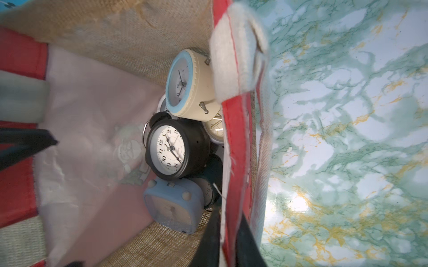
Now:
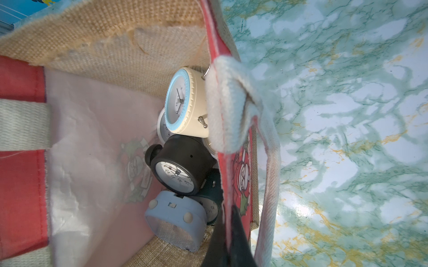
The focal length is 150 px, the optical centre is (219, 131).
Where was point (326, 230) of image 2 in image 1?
[309, 212]
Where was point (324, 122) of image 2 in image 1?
[300, 109]
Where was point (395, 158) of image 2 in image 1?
[366, 137]
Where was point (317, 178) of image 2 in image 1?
[297, 162]
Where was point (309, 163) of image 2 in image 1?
[290, 148]
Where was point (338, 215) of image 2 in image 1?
[319, 196]
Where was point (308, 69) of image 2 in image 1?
[282, 61]
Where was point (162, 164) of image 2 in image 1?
moved
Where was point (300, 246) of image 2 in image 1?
[287, 229]
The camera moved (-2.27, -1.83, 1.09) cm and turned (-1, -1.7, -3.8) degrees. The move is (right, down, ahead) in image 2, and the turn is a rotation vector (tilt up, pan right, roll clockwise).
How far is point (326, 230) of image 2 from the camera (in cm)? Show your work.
Match in image 1: (309, 212)
Lens distortion: small, but non-square pixels can throw off triangulation
Estimated depth: about 26.6 cm
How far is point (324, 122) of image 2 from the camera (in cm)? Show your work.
Match in image 1: (300, 109)
Lens distortion: small
With the camera's turn undone = (300, 109) rotated by (1, 1.7, 3.8) degrees = (307, 112)
Disparity in x = 307 - 324 = -17 px
Pixels from centre = 307 - 219 = 88 px
Depth = (focal length * move right - pixels from centre * move ahead) / disparity = (150 * (-2.27) - 88 * 1.09) / (-17) = (-340.5 - 95.92) / (-17) = -436.42 / (-17) = 25.7 cm
